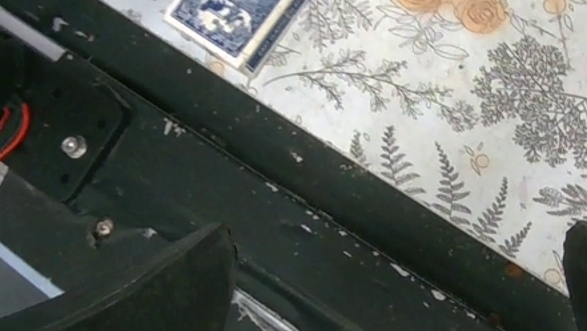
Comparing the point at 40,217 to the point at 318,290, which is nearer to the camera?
the point at 318,290

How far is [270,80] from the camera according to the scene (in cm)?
36.0

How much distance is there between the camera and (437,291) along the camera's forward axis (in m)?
0.303

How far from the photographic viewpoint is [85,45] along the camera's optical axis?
0.413 metres

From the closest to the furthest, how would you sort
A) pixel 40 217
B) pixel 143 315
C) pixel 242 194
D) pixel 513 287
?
pixel 143 315, pixel 513 287, pixel 242 194, pixel 40 217

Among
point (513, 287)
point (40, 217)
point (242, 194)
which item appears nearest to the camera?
point (513, 287)

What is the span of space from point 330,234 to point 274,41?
12.2 centimetres

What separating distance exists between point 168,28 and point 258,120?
89mm

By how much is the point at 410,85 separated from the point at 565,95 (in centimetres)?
8.8

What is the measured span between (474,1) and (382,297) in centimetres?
18.0

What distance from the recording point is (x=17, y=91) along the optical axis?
1.308ft

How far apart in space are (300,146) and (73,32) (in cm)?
18.1

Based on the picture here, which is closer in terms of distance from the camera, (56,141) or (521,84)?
(521,84)

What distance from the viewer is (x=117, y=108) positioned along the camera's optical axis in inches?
14.96

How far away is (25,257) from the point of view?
1.260 feet

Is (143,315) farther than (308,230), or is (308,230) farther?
(308,230)

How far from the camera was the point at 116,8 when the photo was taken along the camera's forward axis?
1.332 ft

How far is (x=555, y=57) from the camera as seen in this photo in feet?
1.004

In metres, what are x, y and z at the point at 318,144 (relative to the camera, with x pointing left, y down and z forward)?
(-0.016, -0.013, 0.346)

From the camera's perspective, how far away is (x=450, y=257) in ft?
1.021

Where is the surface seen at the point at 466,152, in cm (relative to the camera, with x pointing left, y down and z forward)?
(-9.7, -0.8, 31.3)

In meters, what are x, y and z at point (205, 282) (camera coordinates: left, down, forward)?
(0.019, 0.026, 0.133)

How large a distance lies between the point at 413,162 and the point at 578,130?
0.093 m
